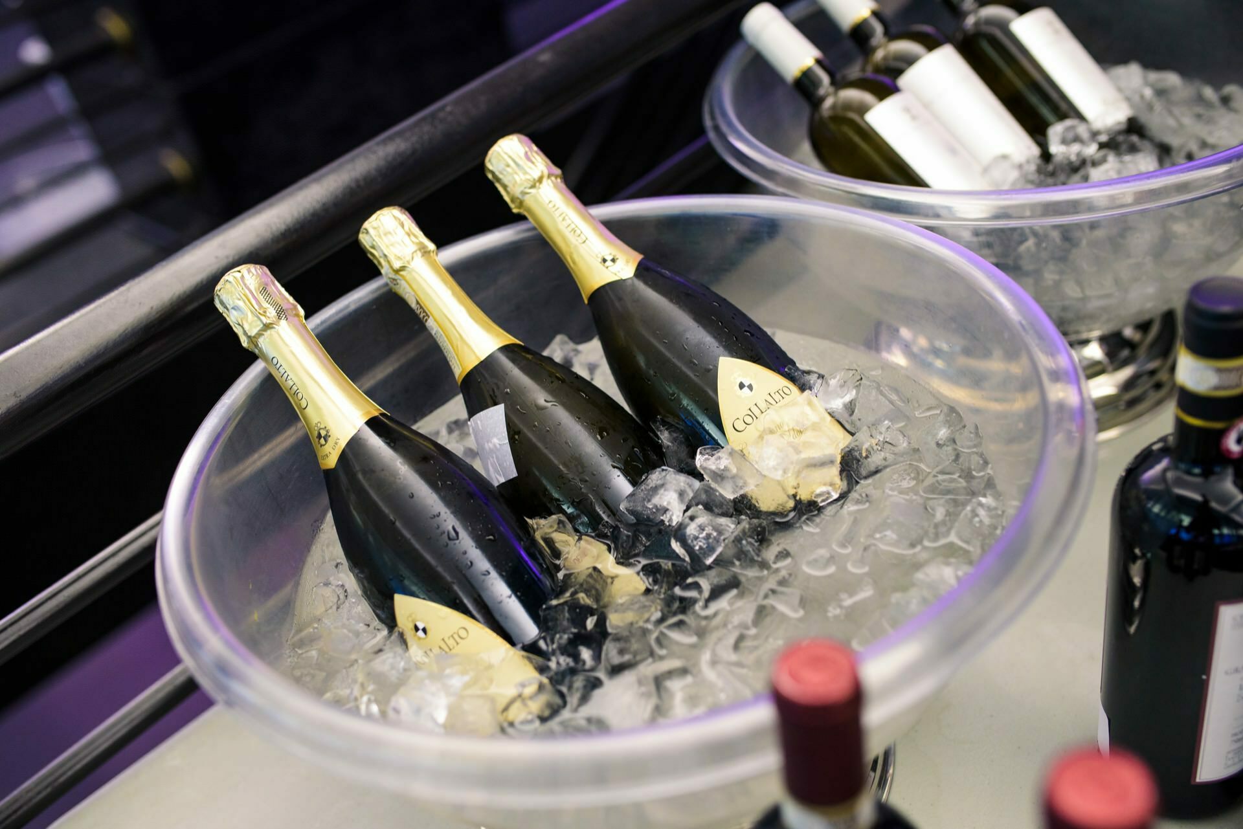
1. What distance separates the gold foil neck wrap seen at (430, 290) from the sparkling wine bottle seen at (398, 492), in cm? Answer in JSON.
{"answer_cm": 11.0}
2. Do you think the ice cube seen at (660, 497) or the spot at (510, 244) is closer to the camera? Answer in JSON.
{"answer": "ice cube seen at (660, 497)"}
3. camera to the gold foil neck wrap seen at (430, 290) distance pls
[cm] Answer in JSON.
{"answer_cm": 80.3}
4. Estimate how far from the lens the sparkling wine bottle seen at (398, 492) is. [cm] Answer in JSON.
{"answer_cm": 78.1}
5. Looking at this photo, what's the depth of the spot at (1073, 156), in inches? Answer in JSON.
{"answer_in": 36.3}
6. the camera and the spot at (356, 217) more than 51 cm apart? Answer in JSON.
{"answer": true}
